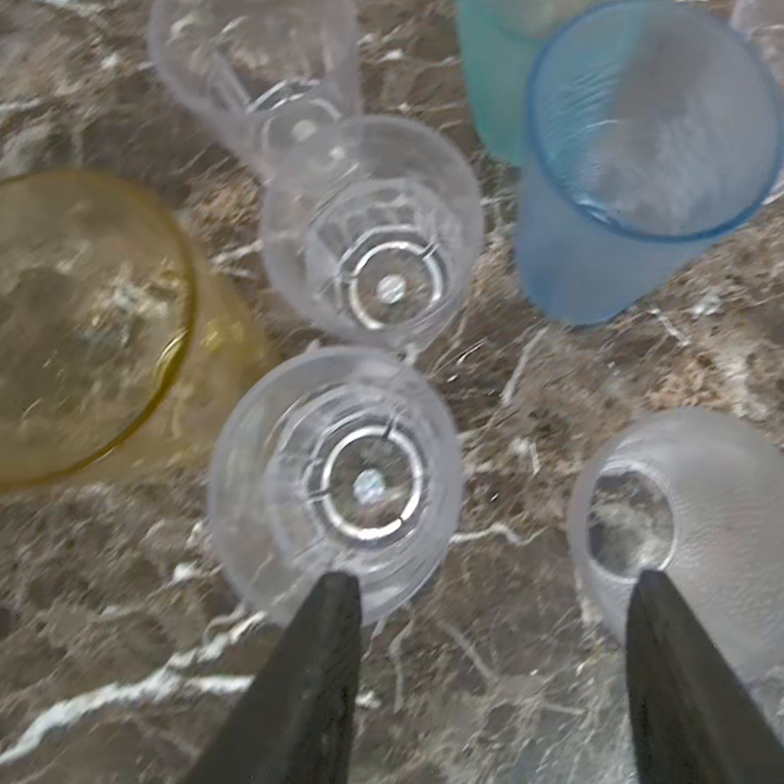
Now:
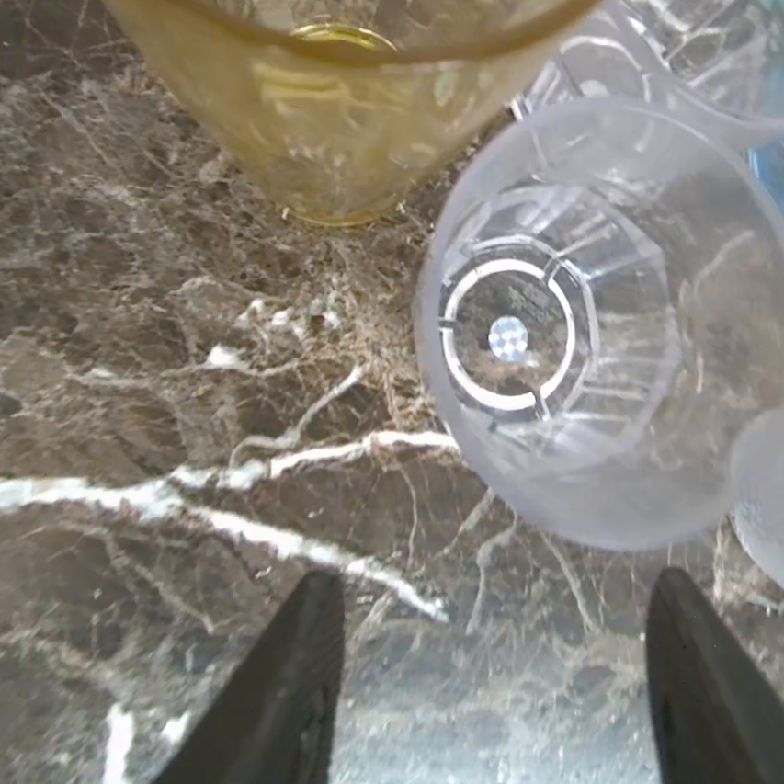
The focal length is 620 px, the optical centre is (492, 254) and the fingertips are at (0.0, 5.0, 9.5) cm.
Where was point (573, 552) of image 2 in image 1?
[463, 624]
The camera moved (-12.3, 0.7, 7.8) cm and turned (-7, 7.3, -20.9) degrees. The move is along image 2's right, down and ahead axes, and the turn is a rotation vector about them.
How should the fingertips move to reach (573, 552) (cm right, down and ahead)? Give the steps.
In image 1: (463, 624)
Lens distortion: small
Corrected for the turn = (463, 624) rotated by (7, -7.3, 20.9) degrees = (275, 491)
Disparity in x = 275 − 573 = -298 px
Pixels from centre = 275 − 492 = -217 px
Depth = (focal length × move right − pixels from centre × move ahead) ÷ disparity = (620 × (-12.3) − (-217) × 7.8) ÷ (-298) = (-7626 − (-1692.6)) ÷ (-298) = -5933.4 ÷ (-298) = 19.9 cm
Right of the camera ≈ 2.6 cm
Down from the camera ≈ 9.0 cm
Offset = (right, down, depth) − fingertips = (2.6, 9.0, 19.9) − (0.0, 5.0, 9.5) = (2.6, 4.0, 10.4) cm
Is that point where the fingertips would close? no
